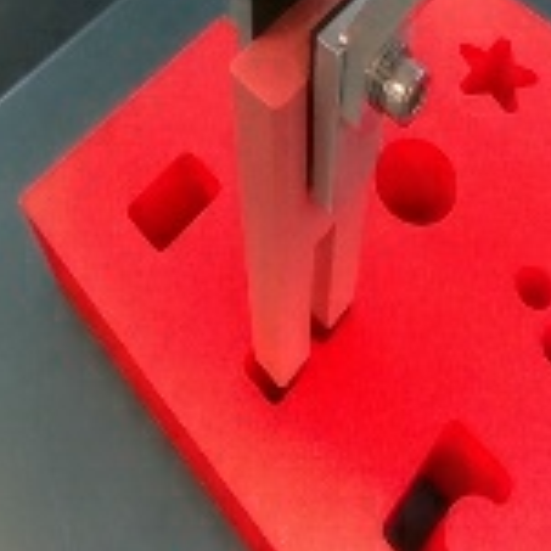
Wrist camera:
### Which is further into the scene, the point at (173,268) or the point at (330,527)?
point at (173,268)

### Measure the straight-line distance from the point at (450,136) to the point at (173,268). [inches] Round it. Just the number.
5

### How far does the point at (217,465) lie from the point of view of this shot? [inches] Round it. Just the number.
8

### Between the point at (337,352) and the point at (538,63), which is nearer the lens?
point at (337,352)

### What distance separates the point at (505,78) from the camera? [inches] Round it. Just the number.
11

### Estimate the distance between the camera and the point at (450,136). [inches] Round it. Just the number.
10

